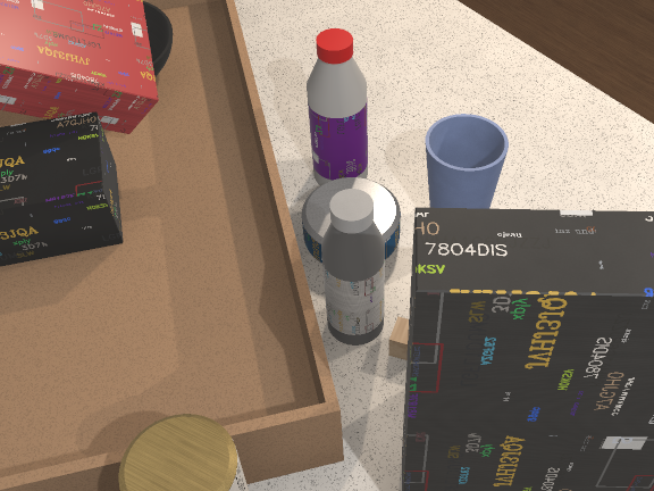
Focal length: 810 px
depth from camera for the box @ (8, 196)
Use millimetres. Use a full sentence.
The camera sees the box @ (8, 196) at a depth of 670 millimetres.

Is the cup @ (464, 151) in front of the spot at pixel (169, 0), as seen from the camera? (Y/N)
Y

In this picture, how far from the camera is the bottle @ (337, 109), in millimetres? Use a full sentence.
The bottle @ (337, 109) has a depth from the camera of 680 millimetres.

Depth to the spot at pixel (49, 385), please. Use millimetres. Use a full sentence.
The estimated depth of the spot at pixel (49, 385) from the camera is 636 millimetres.

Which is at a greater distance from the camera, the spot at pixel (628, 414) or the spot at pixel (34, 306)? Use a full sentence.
Of the pair the spot at pixel (628, 414) and the spot at pixel (34, 306), the one farther out is the spot at pixel (34, 306).

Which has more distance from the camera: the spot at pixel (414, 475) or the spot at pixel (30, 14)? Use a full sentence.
Checking the spot at pixel (30, 14) against the spot at pixel (414, 475), the farther from the camera turns out to be the spot at pixel (30, 14).

